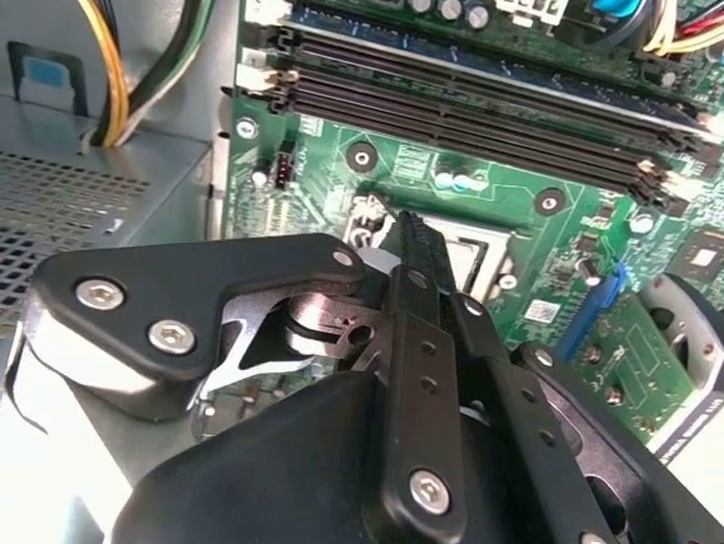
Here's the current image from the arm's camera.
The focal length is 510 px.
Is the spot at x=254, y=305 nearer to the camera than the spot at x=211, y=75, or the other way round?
the spot at x=254, y=305
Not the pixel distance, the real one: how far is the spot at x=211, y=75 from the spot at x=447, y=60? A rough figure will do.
approximately 9 cm
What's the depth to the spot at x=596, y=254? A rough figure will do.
approximately 21 cm
